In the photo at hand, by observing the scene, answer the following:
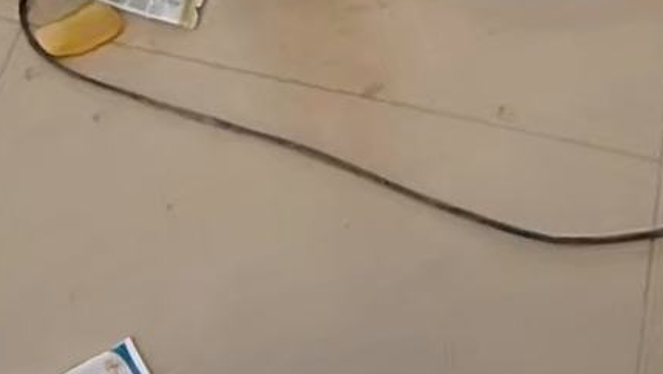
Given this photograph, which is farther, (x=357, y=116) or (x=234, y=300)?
(x=357, y=116)

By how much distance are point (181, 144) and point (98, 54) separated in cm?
16.1

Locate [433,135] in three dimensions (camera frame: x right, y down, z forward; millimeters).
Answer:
(120, -61, 1053)

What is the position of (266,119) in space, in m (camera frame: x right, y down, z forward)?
(-0.079, -0.081, 1.068)

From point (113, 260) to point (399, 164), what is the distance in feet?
1.136

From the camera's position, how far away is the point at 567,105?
1.082 meters

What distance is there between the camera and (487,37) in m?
1.108

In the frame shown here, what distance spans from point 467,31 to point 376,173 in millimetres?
228

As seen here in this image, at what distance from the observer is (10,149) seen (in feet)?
3.391

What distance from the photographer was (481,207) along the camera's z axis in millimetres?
1004

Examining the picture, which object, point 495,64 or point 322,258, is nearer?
point 322,258

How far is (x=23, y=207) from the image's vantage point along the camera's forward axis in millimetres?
1001

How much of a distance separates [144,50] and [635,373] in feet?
2.246

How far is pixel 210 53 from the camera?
1.100 m

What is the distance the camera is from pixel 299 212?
1011 mm

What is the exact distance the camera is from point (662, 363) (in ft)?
3.194

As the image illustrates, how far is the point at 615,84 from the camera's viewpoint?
1.096m

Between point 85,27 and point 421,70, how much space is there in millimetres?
422

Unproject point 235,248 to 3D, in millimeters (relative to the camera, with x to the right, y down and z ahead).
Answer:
(-109, 69, 998)

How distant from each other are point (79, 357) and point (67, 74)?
0.359 m
